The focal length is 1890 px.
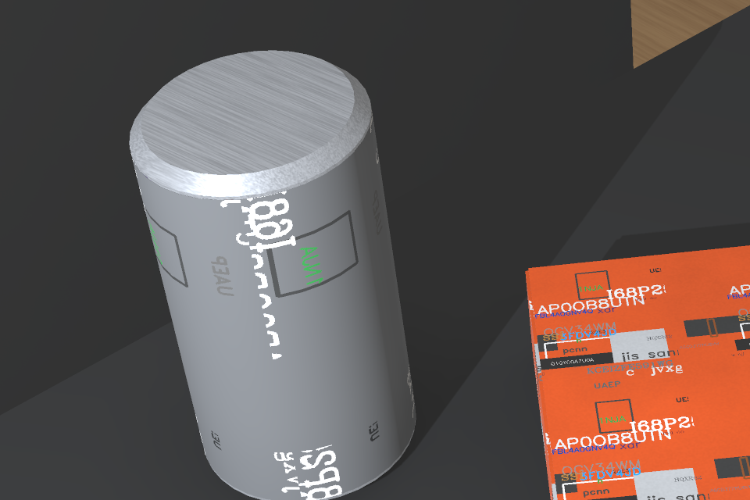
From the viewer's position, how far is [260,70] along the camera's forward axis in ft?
1.715

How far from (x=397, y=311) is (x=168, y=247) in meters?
0.074

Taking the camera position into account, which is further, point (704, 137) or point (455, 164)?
point (455, 164)

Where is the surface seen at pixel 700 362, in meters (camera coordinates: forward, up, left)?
(0.538, -0.032, -0.092)

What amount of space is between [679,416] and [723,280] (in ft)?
0.195

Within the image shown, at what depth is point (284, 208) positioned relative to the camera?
0.489 m

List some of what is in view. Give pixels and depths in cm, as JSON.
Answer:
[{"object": "can", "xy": [279, 271], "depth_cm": 50.1}]

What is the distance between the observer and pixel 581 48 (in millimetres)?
1197

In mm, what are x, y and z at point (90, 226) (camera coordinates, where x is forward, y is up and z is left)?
(1024, 13, 154)

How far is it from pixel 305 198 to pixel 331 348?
0.171 ft

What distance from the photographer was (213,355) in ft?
1.729

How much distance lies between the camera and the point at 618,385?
1.753 feet

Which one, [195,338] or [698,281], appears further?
[698,281]

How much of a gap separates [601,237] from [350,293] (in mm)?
152

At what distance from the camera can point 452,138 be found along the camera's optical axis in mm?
1164

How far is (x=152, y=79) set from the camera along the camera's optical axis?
100.4 cm

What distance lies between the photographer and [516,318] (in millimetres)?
615

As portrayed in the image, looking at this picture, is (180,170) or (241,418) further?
(241,418)
